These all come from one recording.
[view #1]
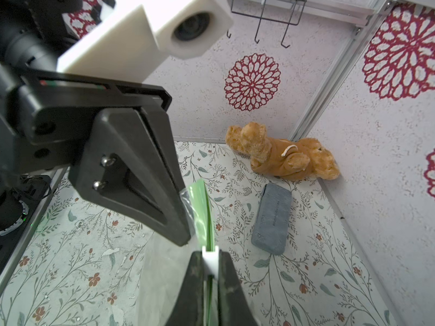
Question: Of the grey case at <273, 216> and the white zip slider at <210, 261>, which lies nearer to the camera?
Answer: The white zip slider

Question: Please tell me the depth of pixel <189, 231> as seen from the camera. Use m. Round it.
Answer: ~0.11 m

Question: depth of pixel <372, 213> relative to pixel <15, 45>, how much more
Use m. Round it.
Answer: ~0.37 m

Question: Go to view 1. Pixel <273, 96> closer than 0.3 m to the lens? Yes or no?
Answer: No

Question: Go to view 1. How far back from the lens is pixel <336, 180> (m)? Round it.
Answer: ~0.57 m

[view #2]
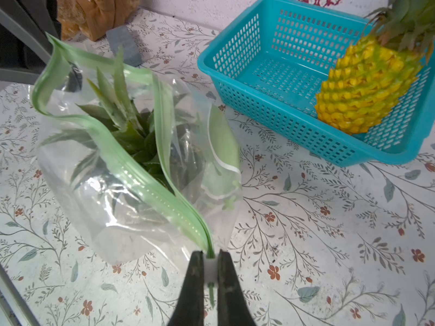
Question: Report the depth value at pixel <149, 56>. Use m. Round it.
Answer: ~0.53 m

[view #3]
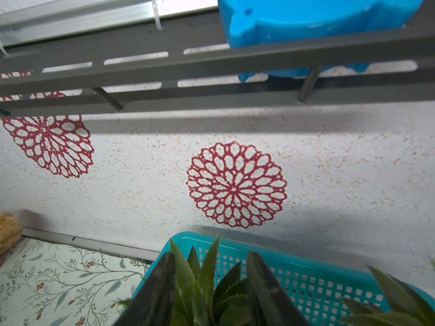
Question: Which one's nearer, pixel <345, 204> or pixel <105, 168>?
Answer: Pixel <345, 204>

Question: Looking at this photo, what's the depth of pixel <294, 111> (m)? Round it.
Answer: ~0.24 m

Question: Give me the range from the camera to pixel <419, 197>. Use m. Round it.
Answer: ~0.25 m

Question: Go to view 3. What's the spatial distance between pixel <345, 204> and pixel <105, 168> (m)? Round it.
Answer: ~0.43 m

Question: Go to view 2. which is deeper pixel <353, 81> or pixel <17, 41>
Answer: Pixel <353, 81>

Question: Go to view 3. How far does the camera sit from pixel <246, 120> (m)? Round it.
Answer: ~0.25 m

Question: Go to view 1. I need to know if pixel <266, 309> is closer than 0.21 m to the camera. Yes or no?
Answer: No

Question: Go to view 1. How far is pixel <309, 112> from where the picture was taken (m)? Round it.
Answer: ~0.64 m

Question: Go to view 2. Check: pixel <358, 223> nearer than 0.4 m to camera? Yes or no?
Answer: Yes

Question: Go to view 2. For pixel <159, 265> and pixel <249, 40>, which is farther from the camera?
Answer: Pixel <249, 40>

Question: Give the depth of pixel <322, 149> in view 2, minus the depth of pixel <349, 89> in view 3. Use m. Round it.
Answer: 0.20 m

